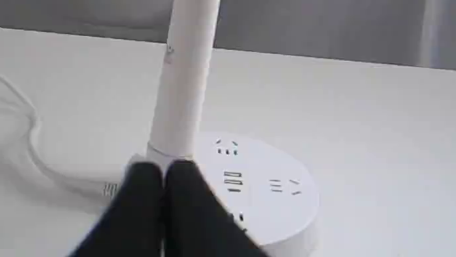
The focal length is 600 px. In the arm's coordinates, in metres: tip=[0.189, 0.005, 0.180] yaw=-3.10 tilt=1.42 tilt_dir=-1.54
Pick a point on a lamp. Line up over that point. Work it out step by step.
Lamp: at (193, 21)
Spot straight below the gripper: below the picture
Offset right in the picture ≈ 0.031 m
Offset up in the picture ≈ 0.262 m
Picture right, in the arm's axes = (cos(yaw), sin(yaw)) = (cos(-3.10), sin(-3.10)) = (-0.999, -0.042)
Picture up, in the arm's axes = (-sin(yaw), cos(yaw)) = (0.042, -0.999)
Move = offset right × picture right + offset up × picture up = 0.031 × (-0.999, -0.042) + 0.262 × (0.042, -0.999) = (-0.020, -0.263) m
New position = tip + move = (0.189, 0.005) + (-0.020, -0.263) = (0.169, -0.258) m
Length of the move = √((-0.020)² + (-0.263)²) = 0.264 m
Lined up before the move (within 0.02 m)? 0.264 ≥ 0.02, so no
